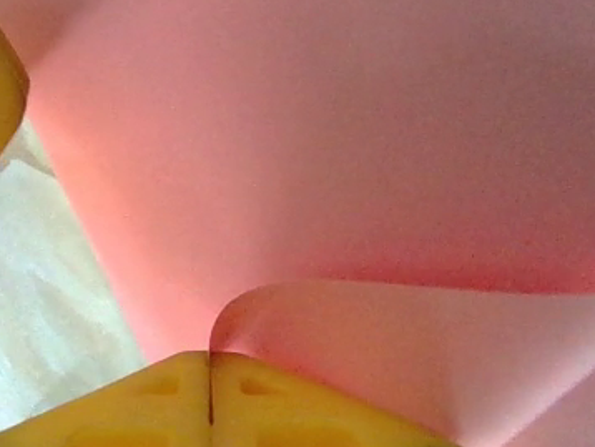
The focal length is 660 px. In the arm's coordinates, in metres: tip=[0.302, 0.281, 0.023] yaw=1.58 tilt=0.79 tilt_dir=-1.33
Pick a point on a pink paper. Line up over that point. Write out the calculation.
Pink paper: pixel (366, 9)
Going straight down, the gripper lands at: (259, 339)
Offset right in the image ≈ 0.010 m
Offset up in the image ≈ 0.057 m
Image right, in the arm's axes = (cos(yaw), sin(yaw)) = (cos(1.58), sin(1.58)) = (-0.009, 1.000)
Image up, in the arm's axes = (-sin(yaw), cos(yaw)) = (-1.000, -0.009)
Move = offset right × image right + offset up × image up = 0.010 × (-0.009, 1.000) + 0.057 × (-1.000, -0.009) = (-0.057, 0.009) m
Goal = tip + move = (0.302, 0.281) + (-0.057, 0.009) = (0.245, 0.290) m
Distance to move = √((-0.057)² + 0.009²) = 0.058 m
Lined up already (within 0.02 m)? 0.058 ≥ 0.02, so no
